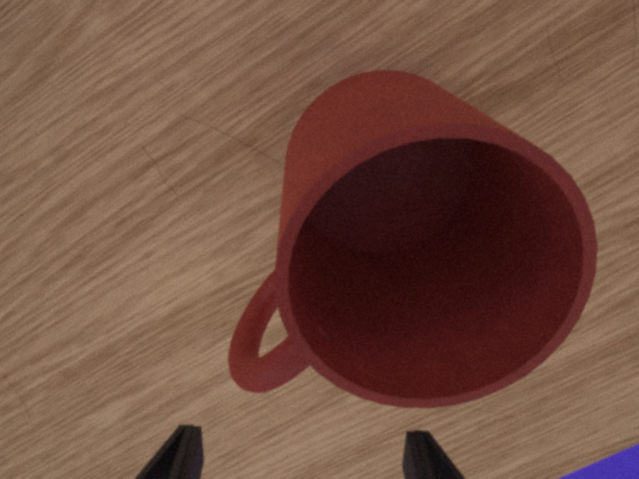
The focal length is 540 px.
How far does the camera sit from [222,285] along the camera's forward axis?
224mm

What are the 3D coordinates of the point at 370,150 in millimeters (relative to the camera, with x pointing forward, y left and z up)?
(110, -10, 18)

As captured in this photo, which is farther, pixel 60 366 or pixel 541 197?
pixel 60 366

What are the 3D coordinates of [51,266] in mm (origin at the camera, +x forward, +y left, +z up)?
(218, 109, -11)

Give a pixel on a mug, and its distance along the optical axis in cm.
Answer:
(416,250), 20.9 cm

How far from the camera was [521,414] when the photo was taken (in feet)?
0.84

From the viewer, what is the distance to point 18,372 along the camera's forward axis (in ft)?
0.78

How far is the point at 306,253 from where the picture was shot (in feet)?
0.57

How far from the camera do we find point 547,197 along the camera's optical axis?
133mm

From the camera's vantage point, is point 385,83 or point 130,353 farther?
point 130,353

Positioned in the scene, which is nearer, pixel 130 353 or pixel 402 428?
pixel 130 353

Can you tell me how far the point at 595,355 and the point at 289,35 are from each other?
189 millimetres

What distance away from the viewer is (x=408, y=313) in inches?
6.81

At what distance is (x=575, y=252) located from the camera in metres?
0.12

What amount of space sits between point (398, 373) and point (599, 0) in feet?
0.47

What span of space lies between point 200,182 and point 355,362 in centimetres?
9.9

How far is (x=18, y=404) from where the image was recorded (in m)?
0.24

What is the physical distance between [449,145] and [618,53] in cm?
6.5
